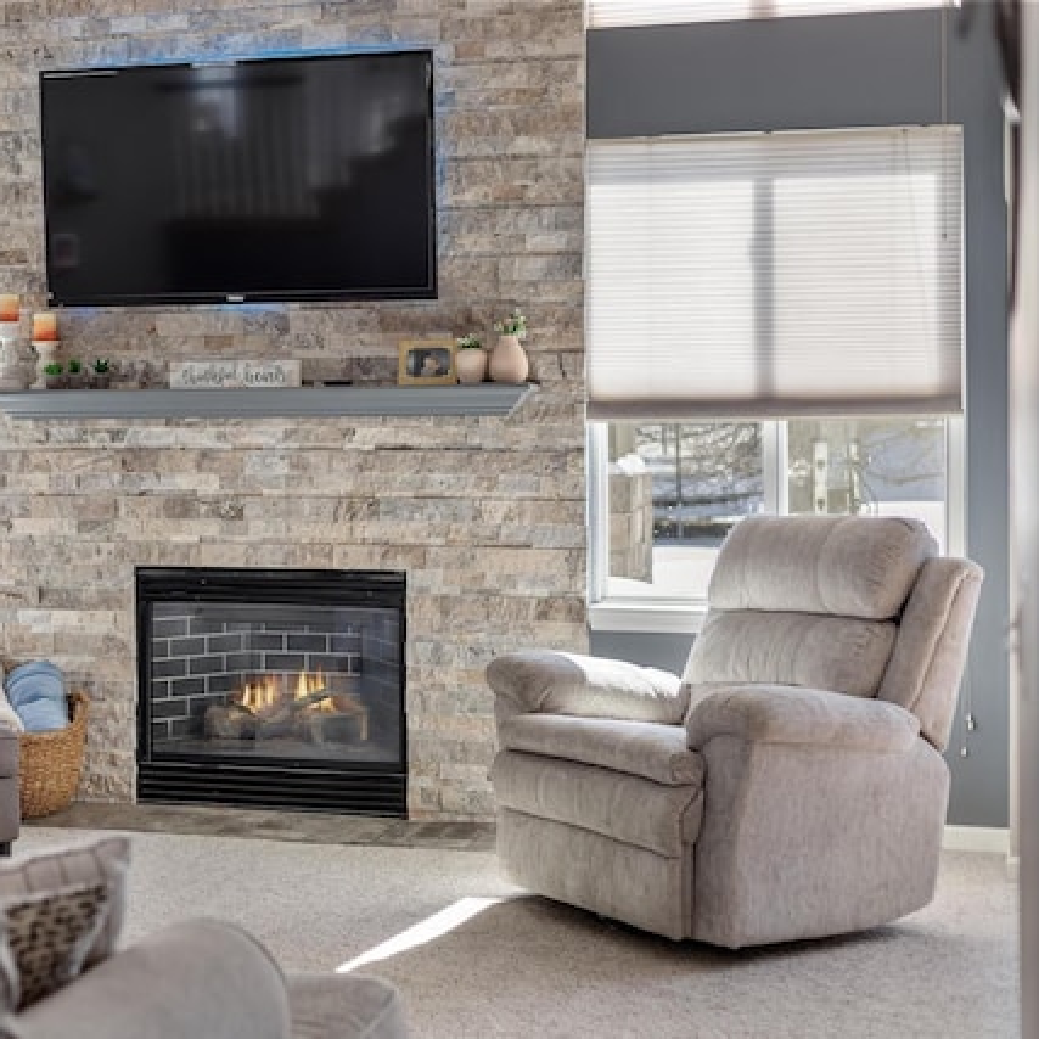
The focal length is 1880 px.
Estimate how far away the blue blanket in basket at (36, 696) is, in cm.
611.7
